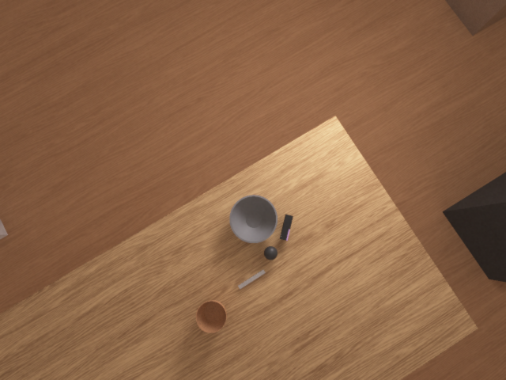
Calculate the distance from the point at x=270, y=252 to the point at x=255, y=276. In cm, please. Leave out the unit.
9.5
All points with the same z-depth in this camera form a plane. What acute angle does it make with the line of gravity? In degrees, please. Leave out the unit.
81
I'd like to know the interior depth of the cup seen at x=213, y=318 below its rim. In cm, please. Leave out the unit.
6.6
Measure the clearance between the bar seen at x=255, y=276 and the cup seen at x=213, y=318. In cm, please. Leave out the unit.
6.9
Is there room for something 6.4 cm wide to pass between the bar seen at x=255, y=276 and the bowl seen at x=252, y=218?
Yes.
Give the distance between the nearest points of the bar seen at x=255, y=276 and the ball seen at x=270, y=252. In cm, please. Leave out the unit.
3.6
